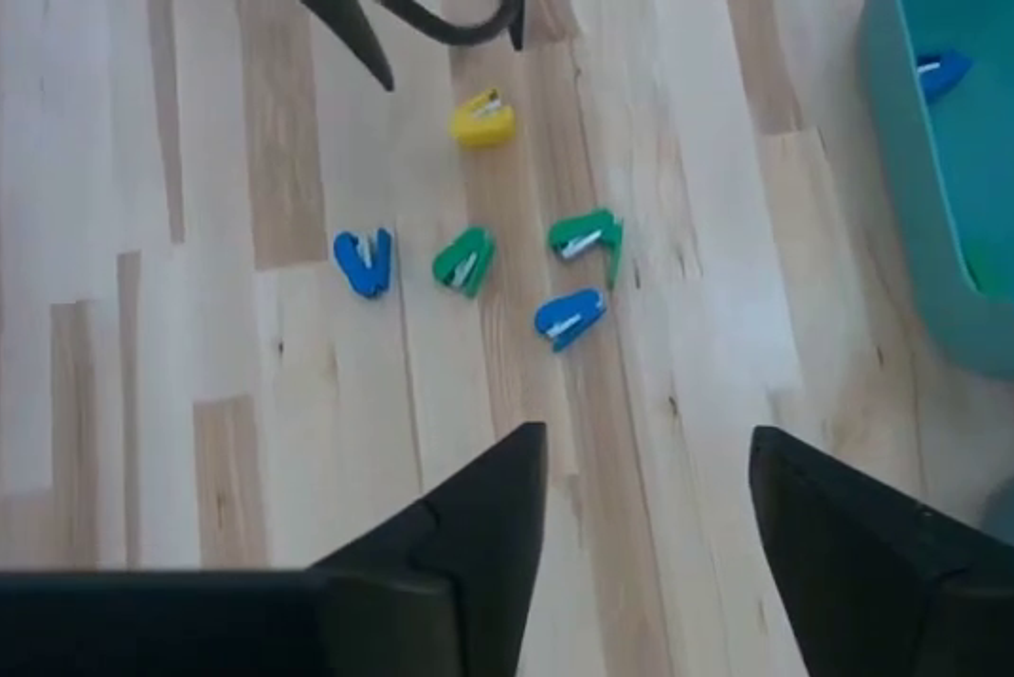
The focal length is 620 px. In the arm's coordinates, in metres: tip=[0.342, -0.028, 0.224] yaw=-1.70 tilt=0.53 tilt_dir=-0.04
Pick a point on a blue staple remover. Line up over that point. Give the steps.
Blue staple remover: at (567, 315)
Where the gripper would land: (635, 450)
Gap right in the picture ≈ -0.037 m
Gap up in the picture ≈ 0.073 m
Picture right, in the arm's axes = (cos(yaw), sin(yaw)) = (cos(-1.70), sin(-1.70)) = (-0.129, -0.992)
Picture up, in the arm's axes = (-sin(yaw), cos(yaw)) = (0.992, -0.129)
Move = gap right × picture right + gap up × picture up = -0.037 × (-0.129, -0.992) + 0.073 × (0.992, -0.129) = (0.077, 0.027) m
Target = tip + move = (0.342, -0.028) + (0.077, 0.027) = (0.419, -0.001) m
Distance to move = √(0.077² + 0.027²) = 0.082 m
Already lined up (within 0.02 m)? 0.082 ≥ 0.02, so no
